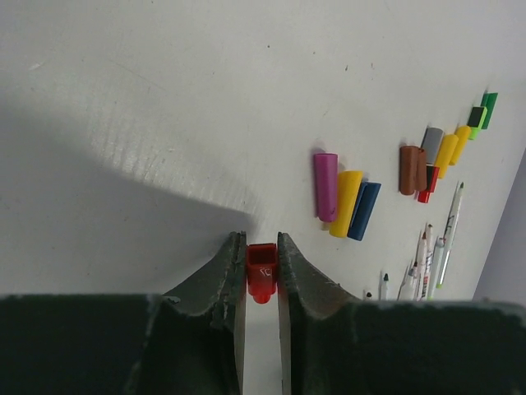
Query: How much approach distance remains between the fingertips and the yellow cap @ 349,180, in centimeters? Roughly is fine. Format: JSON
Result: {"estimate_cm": 5}
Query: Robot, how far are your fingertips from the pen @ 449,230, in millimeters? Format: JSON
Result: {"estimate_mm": 325}
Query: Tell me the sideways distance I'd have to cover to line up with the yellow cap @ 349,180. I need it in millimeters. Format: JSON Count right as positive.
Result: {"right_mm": 50}
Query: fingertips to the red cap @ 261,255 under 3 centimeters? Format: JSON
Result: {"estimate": true}
